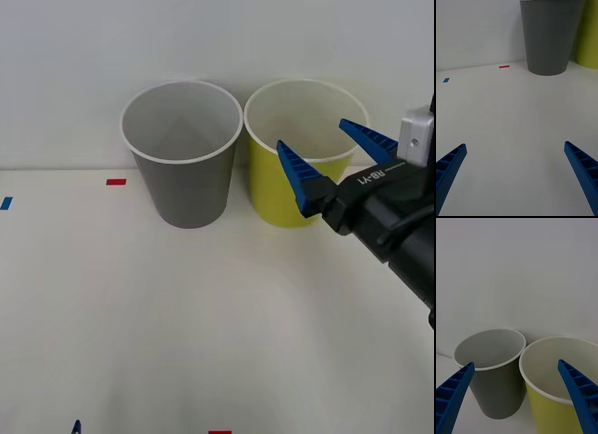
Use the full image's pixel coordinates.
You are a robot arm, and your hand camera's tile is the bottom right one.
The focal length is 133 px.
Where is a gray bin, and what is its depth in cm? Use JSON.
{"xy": [498, 393], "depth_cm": 35.0}
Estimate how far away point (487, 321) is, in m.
0.505
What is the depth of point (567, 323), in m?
0.369
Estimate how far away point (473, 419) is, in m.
0.419
